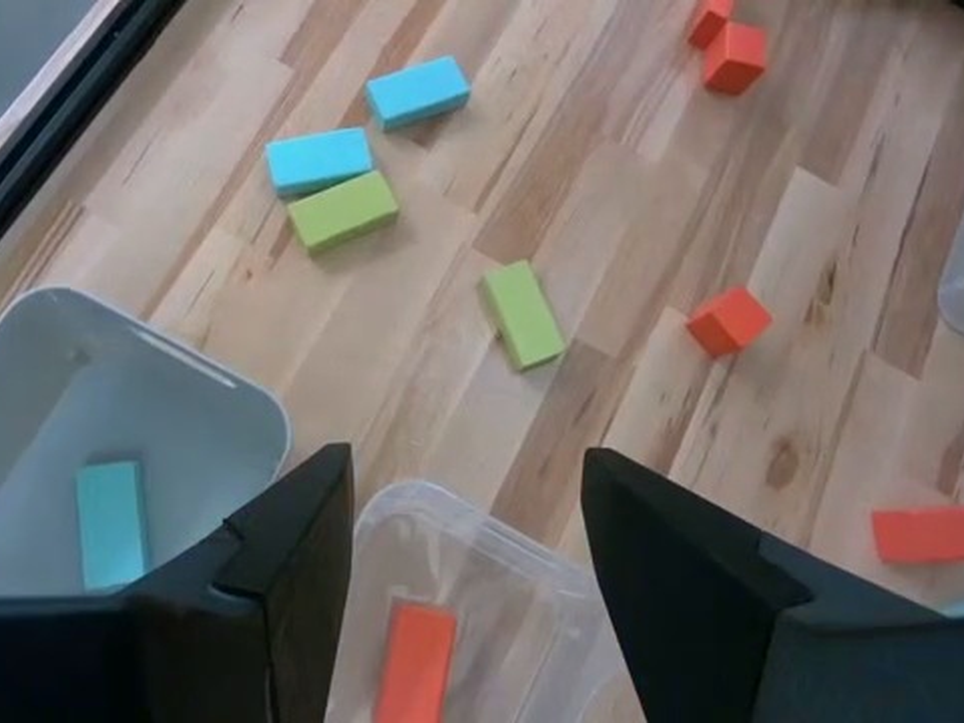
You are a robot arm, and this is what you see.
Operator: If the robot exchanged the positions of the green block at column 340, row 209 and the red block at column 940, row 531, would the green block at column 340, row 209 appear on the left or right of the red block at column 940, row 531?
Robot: right
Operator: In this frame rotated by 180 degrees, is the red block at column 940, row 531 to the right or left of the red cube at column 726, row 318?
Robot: left
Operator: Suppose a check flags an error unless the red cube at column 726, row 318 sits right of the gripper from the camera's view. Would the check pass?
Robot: yes
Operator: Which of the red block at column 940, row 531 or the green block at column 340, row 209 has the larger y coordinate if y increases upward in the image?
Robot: the green block
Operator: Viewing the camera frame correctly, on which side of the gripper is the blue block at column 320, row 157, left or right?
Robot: left
